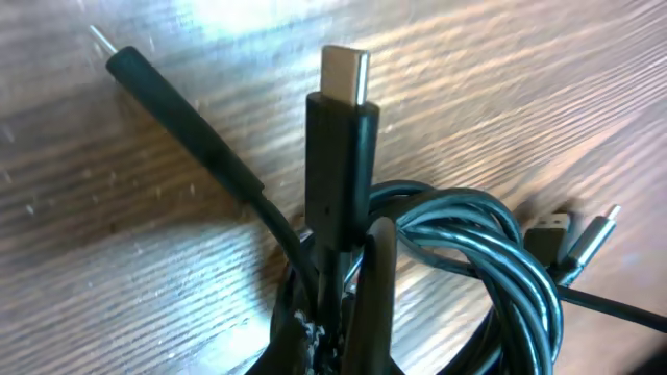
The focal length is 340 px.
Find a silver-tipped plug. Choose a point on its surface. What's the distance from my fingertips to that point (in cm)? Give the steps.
Where the fingertips would meet: at (331, 307), depth ≈ 9.5 cm
Silver-tipped plug: at (342, 72), depth ≈ 7.2 cm
Ahead = object depth - fingertip depth = 7.2 - 9.5 = -2.3 cm
Right of the fingertips ≈ 0.3 cm
Down from the fingertips ≈ -5.8 cm
Distance = √(ahead² + right² + down²) = √((-2.3)² + 0.3² + (-5.8)²) = 6.2 cm
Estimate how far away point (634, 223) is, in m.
0.208
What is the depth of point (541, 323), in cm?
12.5
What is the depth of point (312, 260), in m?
0.103
